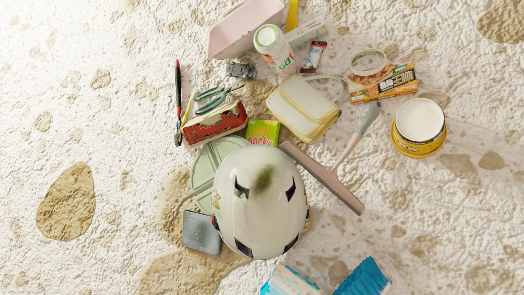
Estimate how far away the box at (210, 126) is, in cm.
98.5
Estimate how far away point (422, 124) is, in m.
0.746
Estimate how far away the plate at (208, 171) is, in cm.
96.4
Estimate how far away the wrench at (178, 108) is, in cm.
108.0
